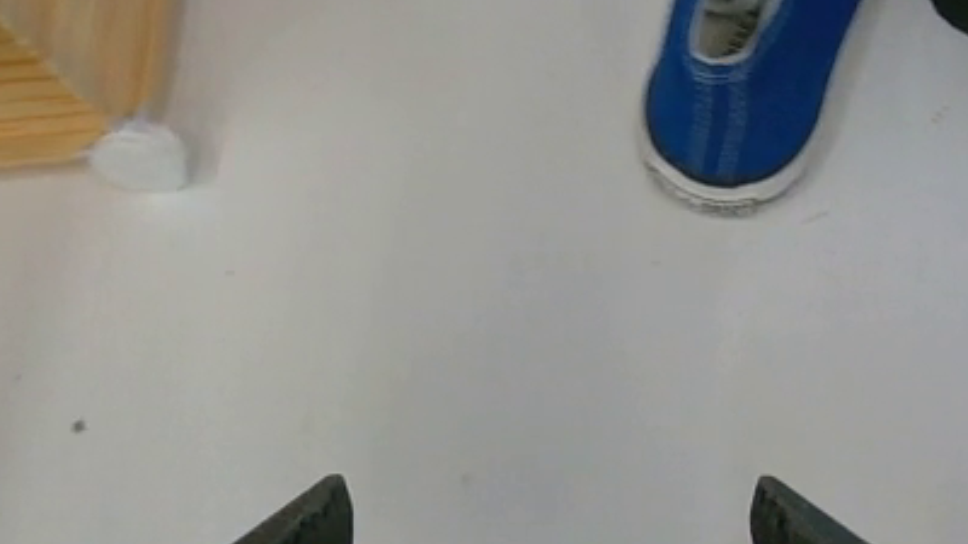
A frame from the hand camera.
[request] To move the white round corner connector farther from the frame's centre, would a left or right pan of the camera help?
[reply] right
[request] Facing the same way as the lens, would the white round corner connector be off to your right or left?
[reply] left
